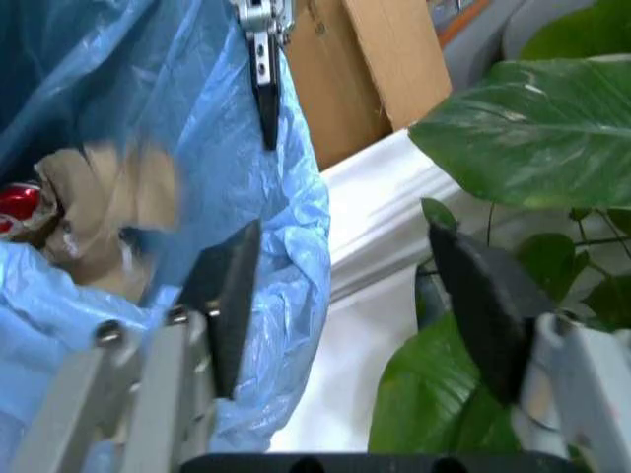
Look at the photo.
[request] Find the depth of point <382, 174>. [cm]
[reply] 79.1 centimeters
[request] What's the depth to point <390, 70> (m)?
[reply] 0.793 meters
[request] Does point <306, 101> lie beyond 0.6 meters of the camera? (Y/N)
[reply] Y
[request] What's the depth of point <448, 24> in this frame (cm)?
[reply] 115.6 centimeters
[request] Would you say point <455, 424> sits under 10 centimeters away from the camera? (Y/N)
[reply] N
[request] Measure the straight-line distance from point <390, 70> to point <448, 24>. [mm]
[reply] 548 millimeters
